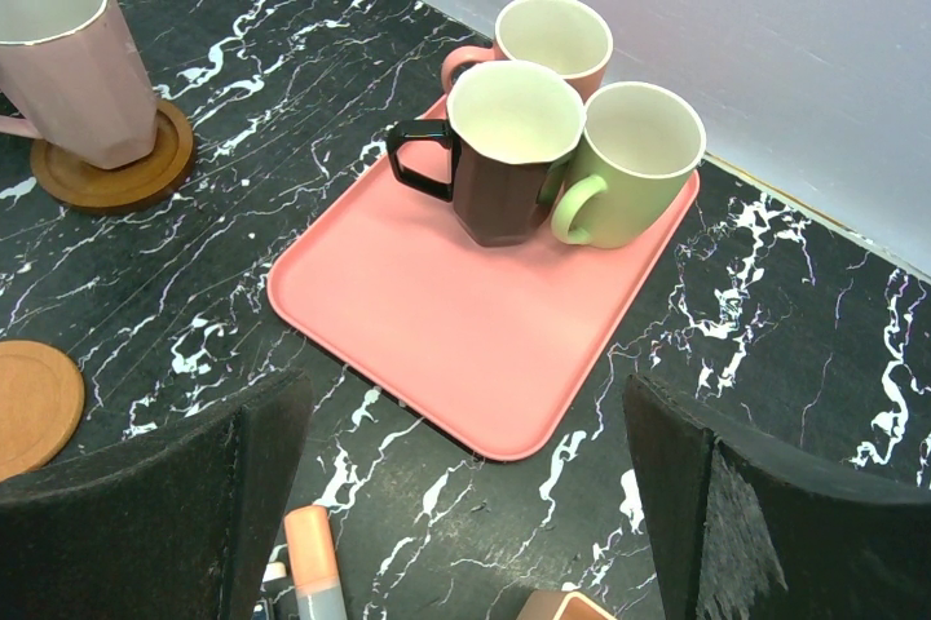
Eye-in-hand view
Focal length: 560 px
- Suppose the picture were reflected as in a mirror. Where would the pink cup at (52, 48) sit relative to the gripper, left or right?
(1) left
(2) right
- 2
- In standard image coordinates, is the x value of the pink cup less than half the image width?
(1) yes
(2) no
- 1
